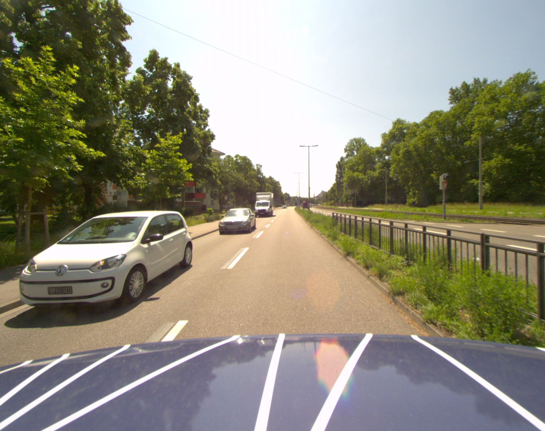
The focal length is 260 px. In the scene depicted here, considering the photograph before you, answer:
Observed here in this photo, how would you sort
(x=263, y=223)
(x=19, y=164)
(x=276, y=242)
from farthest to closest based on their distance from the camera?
(x=263, y=223)
(x=276, y=242)
(x=19, y=164)

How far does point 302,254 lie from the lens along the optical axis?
329 inches

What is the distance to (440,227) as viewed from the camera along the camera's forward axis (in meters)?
16.1

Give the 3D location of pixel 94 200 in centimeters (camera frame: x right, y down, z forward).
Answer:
(-1699, -148, 2526)

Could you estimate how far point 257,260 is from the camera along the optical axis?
8.02 meters

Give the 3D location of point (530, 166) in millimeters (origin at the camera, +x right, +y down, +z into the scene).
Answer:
(45017, -8515, 43199)

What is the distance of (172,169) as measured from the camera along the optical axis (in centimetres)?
1577

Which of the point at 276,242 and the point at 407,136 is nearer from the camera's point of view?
the point at 276,242

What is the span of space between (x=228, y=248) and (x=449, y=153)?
181 ft

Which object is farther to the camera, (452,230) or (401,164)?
(401,164)

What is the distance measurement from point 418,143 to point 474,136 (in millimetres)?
10616

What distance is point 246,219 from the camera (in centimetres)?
1512

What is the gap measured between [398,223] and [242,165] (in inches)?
1498

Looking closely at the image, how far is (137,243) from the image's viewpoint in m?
4.70

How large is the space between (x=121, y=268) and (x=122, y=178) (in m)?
14.8

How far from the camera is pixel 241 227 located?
14408mm

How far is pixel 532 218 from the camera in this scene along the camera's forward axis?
770 inches

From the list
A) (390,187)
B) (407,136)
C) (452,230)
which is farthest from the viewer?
(390,187)

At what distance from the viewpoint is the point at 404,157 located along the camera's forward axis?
178 feet

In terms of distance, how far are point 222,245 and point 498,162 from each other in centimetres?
4773

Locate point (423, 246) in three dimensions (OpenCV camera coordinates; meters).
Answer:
(2.84, 0.58, 4.77)

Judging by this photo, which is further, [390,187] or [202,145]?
[390,187]

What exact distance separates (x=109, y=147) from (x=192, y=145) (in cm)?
1057
